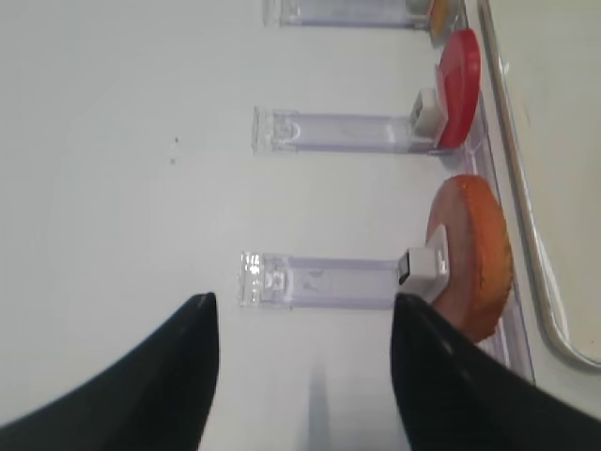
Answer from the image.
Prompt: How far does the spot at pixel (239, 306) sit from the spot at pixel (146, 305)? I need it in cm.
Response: ~6.3 centimeters.

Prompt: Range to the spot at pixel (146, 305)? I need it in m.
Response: ~0.312 meters.

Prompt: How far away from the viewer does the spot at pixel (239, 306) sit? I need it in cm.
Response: ~31.2 centimeters.

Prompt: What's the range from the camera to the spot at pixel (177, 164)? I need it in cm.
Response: ~36.3 centimeters.

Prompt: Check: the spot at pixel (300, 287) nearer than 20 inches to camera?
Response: Yes.

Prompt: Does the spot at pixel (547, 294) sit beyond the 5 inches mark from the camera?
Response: Yes.

